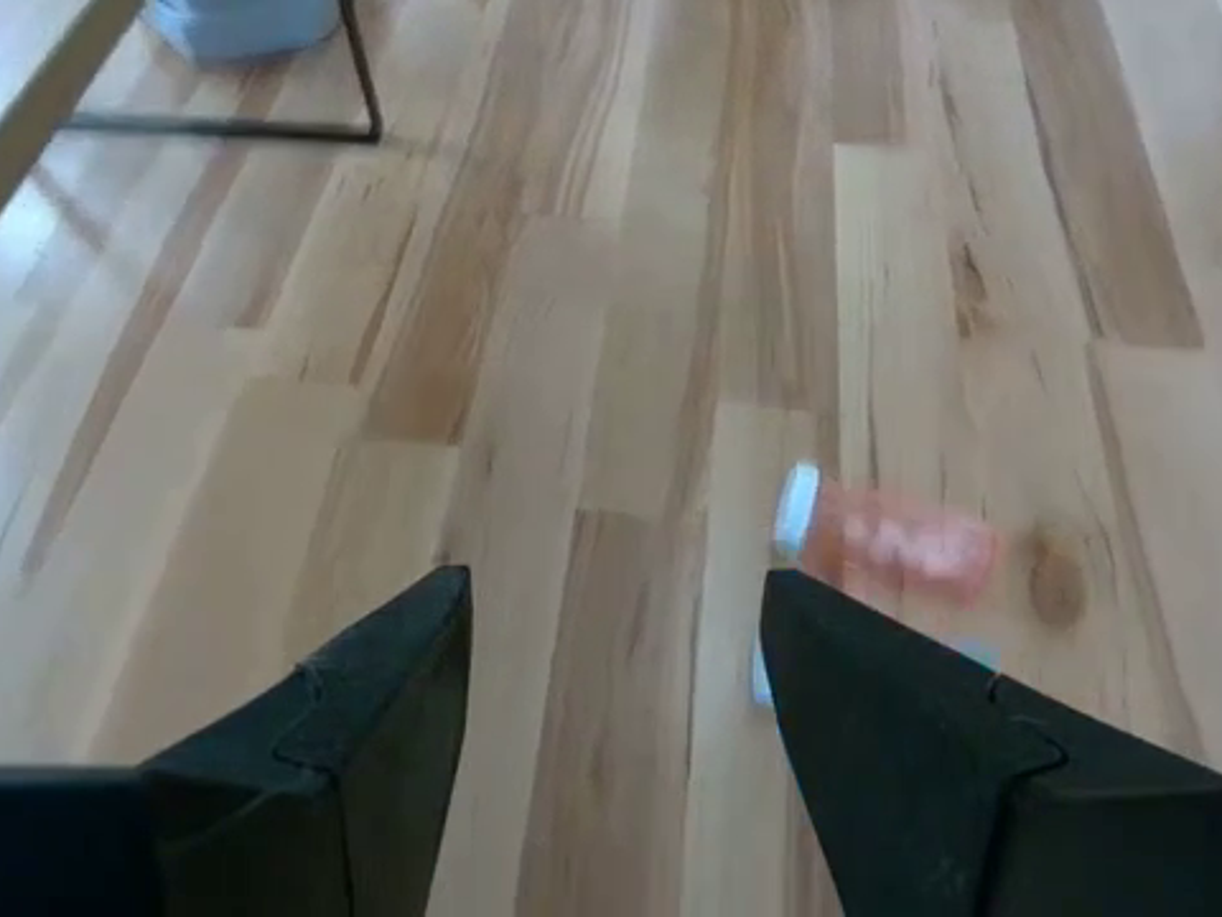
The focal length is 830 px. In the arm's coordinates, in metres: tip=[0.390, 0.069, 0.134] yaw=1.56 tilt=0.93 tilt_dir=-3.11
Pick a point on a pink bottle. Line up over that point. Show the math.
Pink bottle: pixel (897, 546)
Where the gripper would land: (631, 815)
Gap right in the picture ≈ 0.087 m
Gap up in the picture ≈ 0.076 m
Picture right, in the arm's axes = (cos(yaw), sin(yaw)) = (cos(1.56), sin(1.56)) = (0.011, 1.000)
Picture up, in the arm's axes = (-sin(yaw), cos(yaw)) = (-1.000, 0.011)
Move = gap right * picture right + gap up * picture up = 0.087 * (0.011, 1.000) + 0.076 * (-1.000, 0.011) = (-0.075, 0.088) m
Goal = tip + move = (0.390, 0.069) + (-0.075, 0.088) = (0.315, 0.157) m
Distance to move = sqrt((-0.075)^2 + 0.088^2) = 0.116 m
Lined up to begin with (within 0.02 m)? 0.116 >= 0.02, so no
